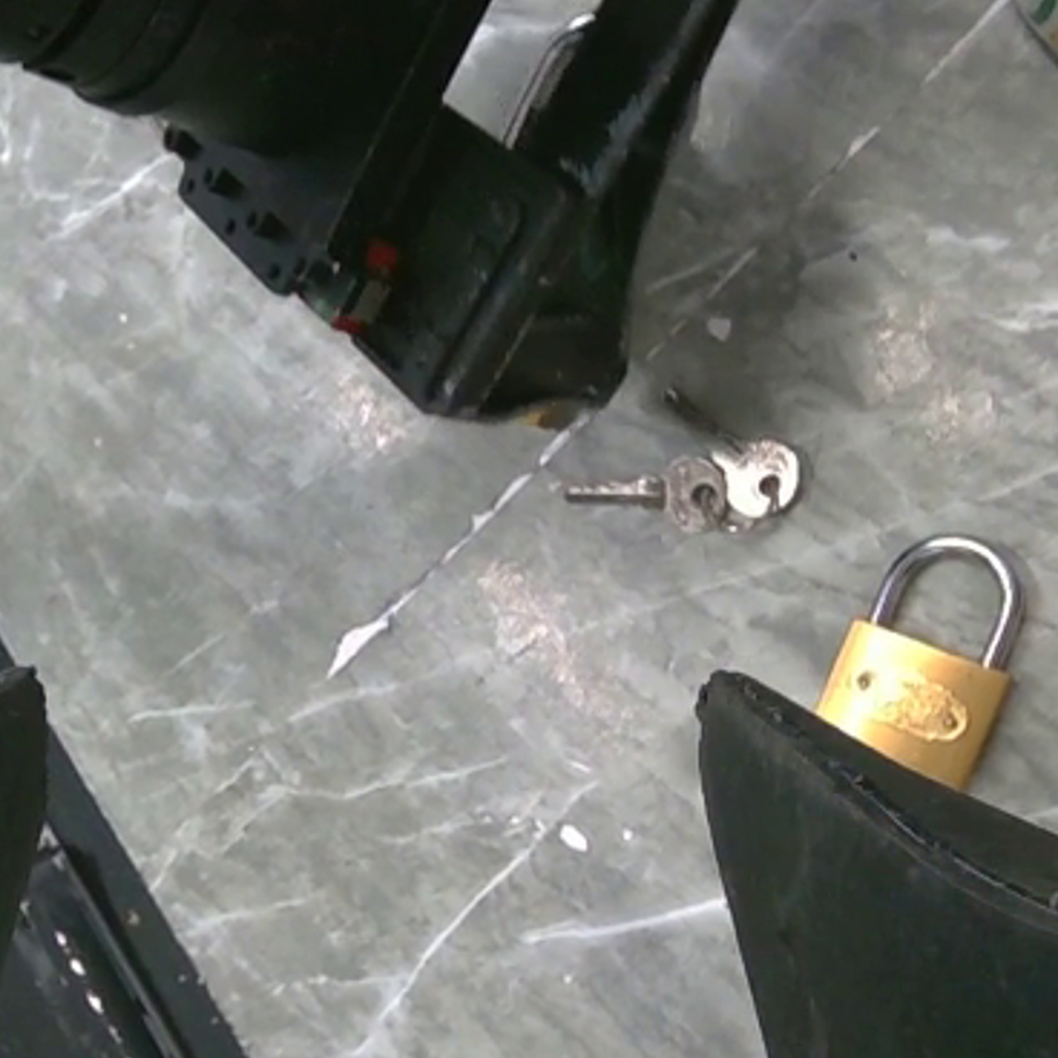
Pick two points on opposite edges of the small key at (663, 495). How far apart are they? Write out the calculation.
Real size ≈ 4.3 cm
Endpoints: (564, 495), (725, 495)
Size in pixels = 725 − 564 = 161 px
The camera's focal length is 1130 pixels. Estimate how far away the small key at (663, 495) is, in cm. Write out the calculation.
Depth = focal length × real size ÷ size in pixels = 1130 × 4.3 ÷ 161 = 30.2 cm
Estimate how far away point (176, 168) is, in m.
0.390
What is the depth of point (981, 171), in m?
0.270
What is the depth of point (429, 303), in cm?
22.4
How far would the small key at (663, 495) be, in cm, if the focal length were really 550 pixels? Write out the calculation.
Depth = focal length × real size ÷ size in pixels = 550 × 4.3 ÷ 161 = 14.7 cm
